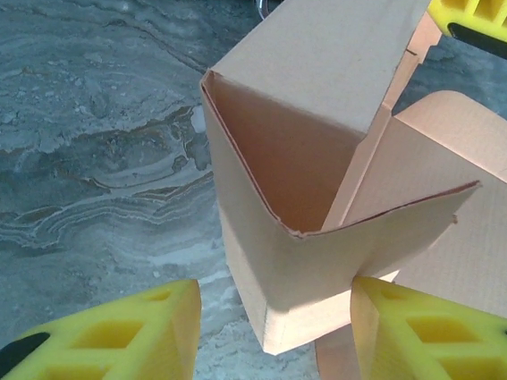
How far left or right of the fingertips is the box located at (x=300, y=130)? -> right by 0.6 cm
Tell me how much farther the gripper must advance to line up with the box located at (x=300, y=130). -> 0.5 cm
What is the vertical displacement of the box located at (x=300, y=130) from the gripper axis in the tool frame? -> up by 4.5 cm
